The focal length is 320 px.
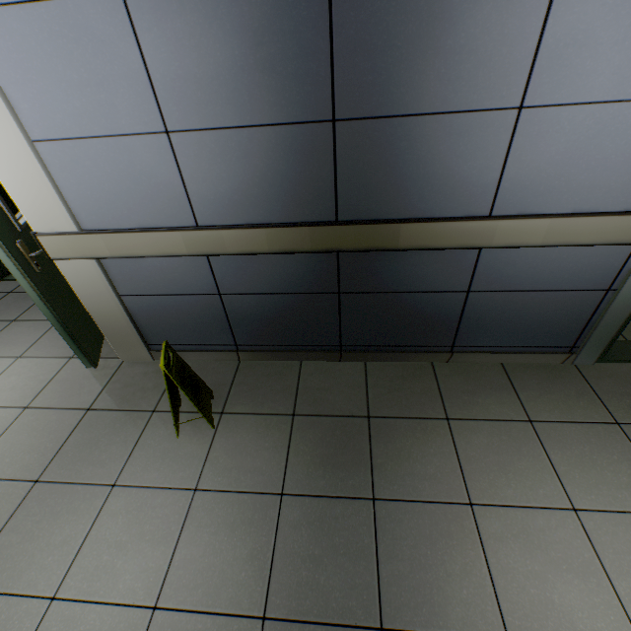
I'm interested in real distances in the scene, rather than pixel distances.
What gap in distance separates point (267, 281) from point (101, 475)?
1548 mm

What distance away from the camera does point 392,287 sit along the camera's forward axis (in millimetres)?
2020

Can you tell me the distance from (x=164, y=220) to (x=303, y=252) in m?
0.83

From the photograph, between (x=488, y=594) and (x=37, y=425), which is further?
(x=37, y=425)

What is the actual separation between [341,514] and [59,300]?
94.1 inches

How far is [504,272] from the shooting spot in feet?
6.21

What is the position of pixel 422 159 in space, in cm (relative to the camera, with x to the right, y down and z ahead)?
(52, -76, 154)

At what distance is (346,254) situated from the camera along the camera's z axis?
1.90 m

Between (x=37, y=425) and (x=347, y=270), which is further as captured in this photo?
(x=37, y=425)

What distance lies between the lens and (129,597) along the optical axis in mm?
1449

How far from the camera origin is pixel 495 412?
6.69 ft

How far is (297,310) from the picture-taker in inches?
86.6

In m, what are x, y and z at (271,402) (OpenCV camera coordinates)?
(-0.31, 0.61, 2.22)

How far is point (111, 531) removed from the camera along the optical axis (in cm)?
166

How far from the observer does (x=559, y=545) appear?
1.49 metres

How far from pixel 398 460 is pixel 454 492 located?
314mm

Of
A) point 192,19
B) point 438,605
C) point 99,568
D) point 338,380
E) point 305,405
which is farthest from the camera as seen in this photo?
point 338,380

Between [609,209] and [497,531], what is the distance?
172 cm

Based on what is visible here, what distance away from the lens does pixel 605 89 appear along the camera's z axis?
1315 millimetres

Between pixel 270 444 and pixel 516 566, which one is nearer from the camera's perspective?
pixel 516 566

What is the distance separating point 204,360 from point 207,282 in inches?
30.7

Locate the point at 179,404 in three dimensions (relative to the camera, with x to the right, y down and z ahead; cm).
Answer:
(-95, 63, 221)

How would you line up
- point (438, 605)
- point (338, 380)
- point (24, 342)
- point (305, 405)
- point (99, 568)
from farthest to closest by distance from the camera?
point (24, 342) → point (338, 380) → point (305, 405) → point (99, 568) → point (438, 605)
